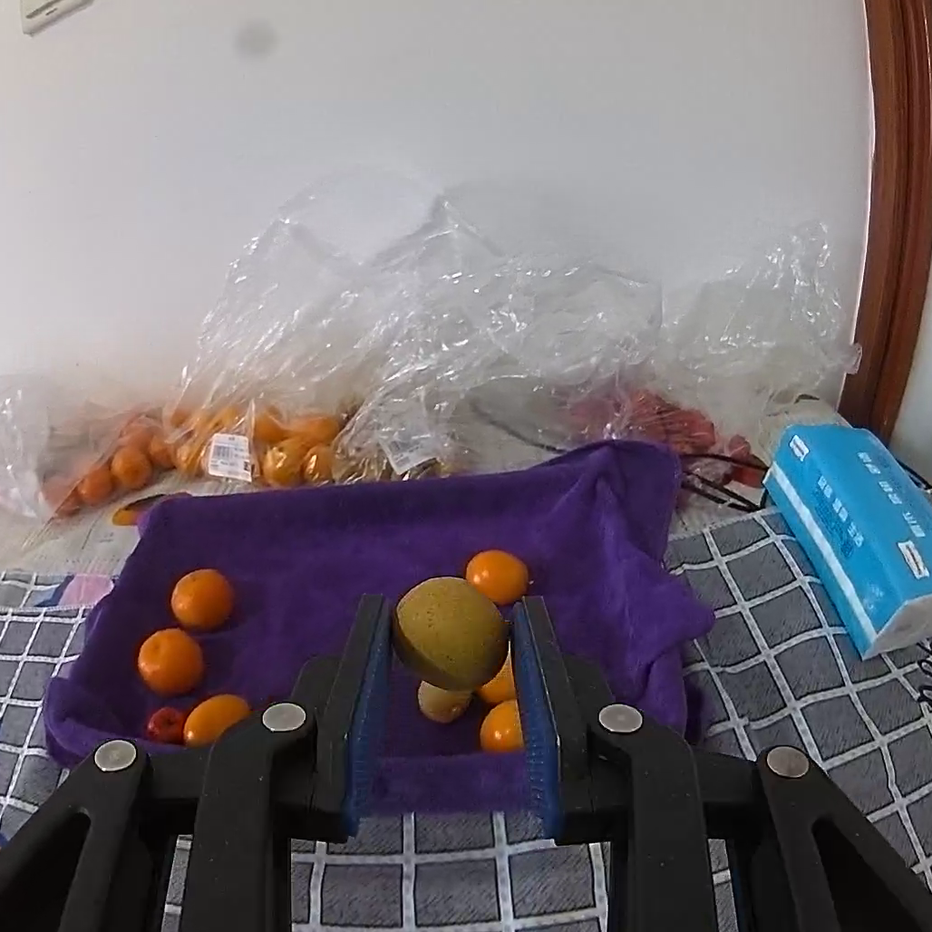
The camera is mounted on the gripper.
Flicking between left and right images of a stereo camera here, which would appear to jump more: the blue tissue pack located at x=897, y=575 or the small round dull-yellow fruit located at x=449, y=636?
The small round dull-yellow fruit.
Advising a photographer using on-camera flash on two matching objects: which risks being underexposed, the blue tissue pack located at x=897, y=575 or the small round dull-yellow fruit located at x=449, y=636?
The blue tissue pack.
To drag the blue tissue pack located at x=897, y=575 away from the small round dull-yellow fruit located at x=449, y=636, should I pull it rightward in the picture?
Yes.
